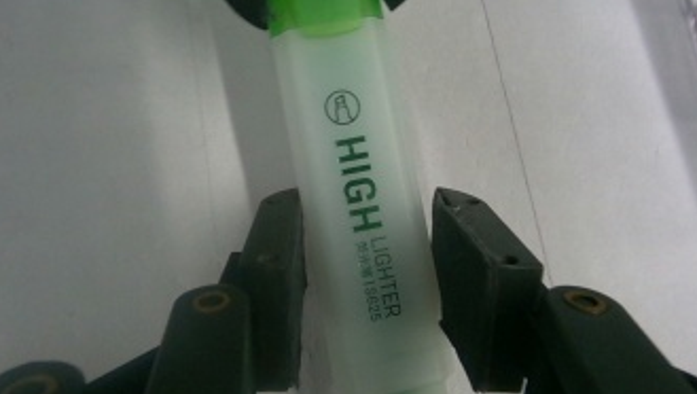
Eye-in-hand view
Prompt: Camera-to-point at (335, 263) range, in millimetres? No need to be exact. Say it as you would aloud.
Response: eighty-six millimetres

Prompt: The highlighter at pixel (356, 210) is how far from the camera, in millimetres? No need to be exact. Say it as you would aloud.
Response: eighty-five millimetres

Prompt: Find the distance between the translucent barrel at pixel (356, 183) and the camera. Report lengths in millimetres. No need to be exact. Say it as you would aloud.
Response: eighty-five millimetres

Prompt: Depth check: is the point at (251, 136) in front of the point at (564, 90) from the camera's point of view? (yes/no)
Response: yes

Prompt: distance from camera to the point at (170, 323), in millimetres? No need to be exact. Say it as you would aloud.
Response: sixty millimetres

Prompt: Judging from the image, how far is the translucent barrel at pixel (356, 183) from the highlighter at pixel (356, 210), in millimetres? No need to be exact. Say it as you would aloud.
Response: five millimetres

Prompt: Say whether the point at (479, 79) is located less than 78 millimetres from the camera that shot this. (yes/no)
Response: no

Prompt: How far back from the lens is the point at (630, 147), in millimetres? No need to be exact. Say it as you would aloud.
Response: one hundred fifty-six millimetres

